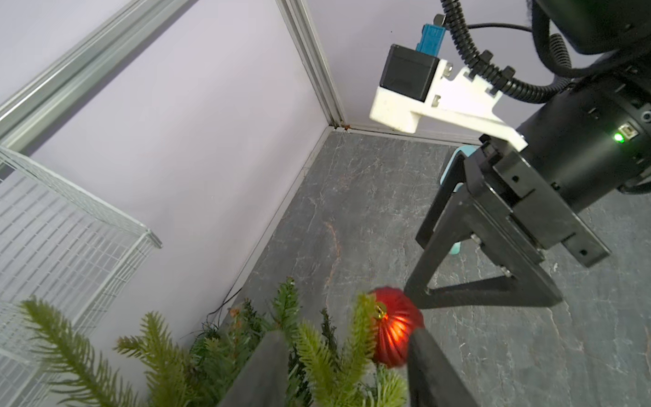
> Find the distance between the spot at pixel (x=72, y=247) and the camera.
38.8 cm.
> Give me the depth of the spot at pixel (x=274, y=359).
8.7 cm.
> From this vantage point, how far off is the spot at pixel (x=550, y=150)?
14.3 cm.
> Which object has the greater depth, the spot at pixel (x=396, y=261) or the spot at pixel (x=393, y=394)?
The spot at pixel (x=396, y=261).
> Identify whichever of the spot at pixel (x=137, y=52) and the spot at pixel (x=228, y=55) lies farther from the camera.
The spot at pixel (x=228, y=55).
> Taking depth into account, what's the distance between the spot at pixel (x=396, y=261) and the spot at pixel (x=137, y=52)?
46.2 cm.
